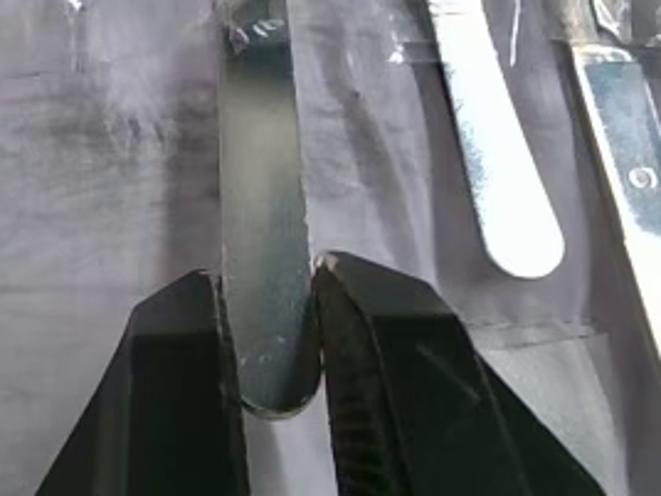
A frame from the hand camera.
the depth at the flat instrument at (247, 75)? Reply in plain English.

I'd say 124 mm.

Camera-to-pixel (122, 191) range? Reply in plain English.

Close to 122 mm.

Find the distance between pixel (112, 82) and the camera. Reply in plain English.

Somewhere near 128 mm.

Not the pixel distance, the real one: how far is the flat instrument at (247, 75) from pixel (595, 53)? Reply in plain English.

Roughly 48 mm in a straight line.

